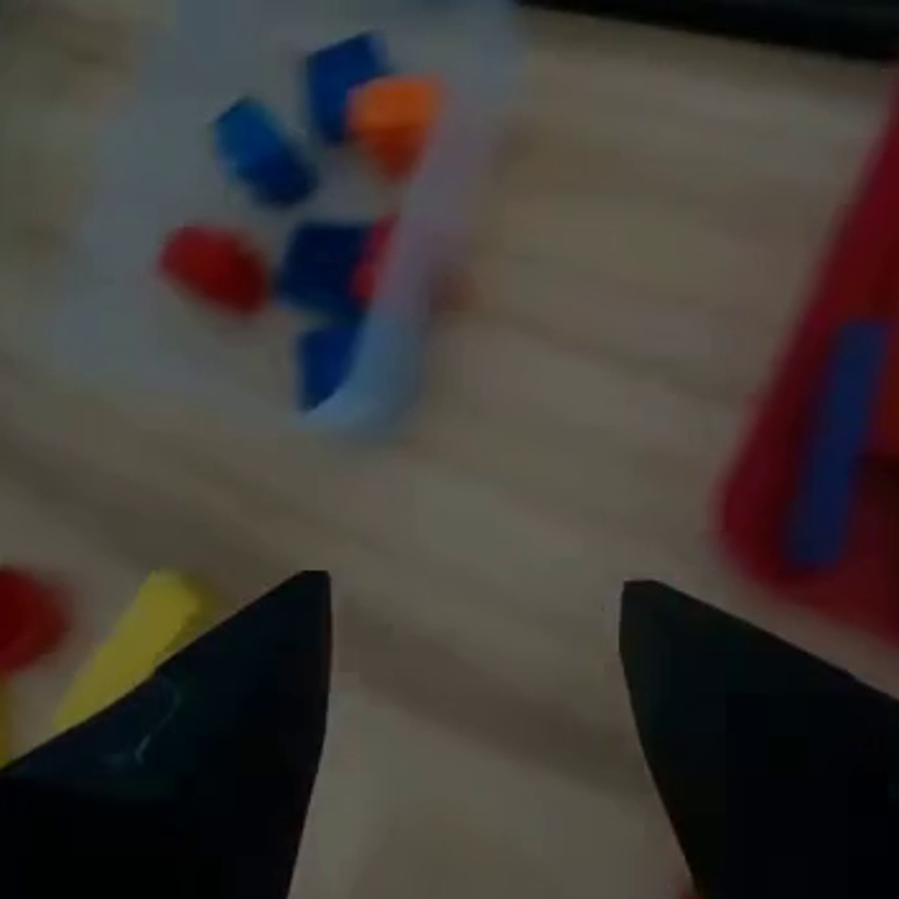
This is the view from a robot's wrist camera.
Is the small red block near column 11, row 609 neither left of the centre nor in the exact middle of the photo? -> no
A speaker who always confuses left and right asks for 'the left one' of the small red block near column 11, row 609 and the blue brick near column 261, row 156 in this picture. Which do they actually want, the small red block near column 11, row 609 or the blue brick near column 261, row 156? -> the blue brick
Is pulling the blue brick near column 261, row 156 to the right in the photo a way to move it away from the blue block near column 821, row 508? -> no
In top-left-origin pixel coordinates, would checking whether the y of the blue block near column 821, row 508 exceeds the y of the blue brick near column 261, row 156 return true? -> yes
If someone wants the gripper to back off from the blue block near column 821, row 508, which way, left or right, should they move it in the camera's view? -> left
